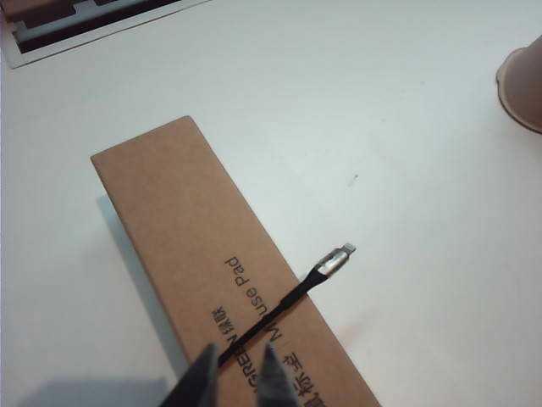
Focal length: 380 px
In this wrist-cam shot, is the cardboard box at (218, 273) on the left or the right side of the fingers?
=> Left.
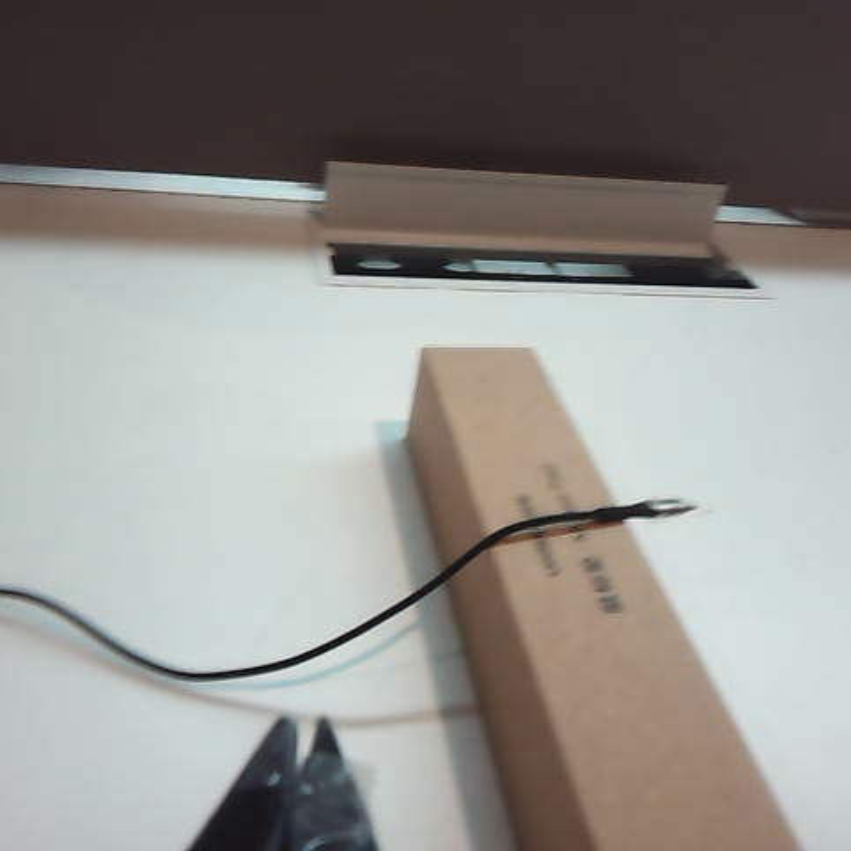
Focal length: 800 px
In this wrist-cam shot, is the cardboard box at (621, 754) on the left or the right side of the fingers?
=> Right.
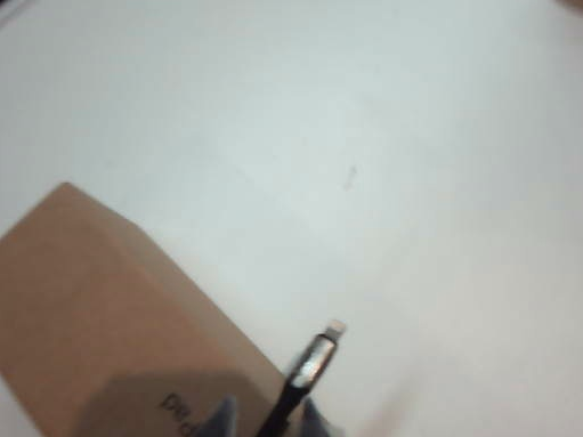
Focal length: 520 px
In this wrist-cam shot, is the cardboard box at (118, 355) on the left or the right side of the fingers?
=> Left.
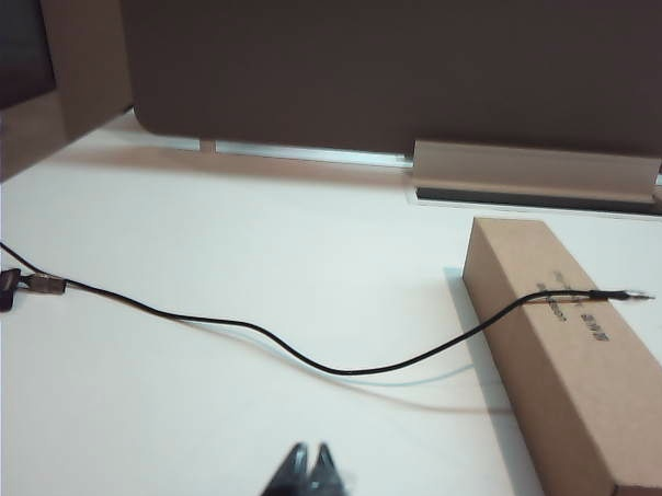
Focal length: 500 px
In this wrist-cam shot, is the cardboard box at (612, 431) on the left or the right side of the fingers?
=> Right.
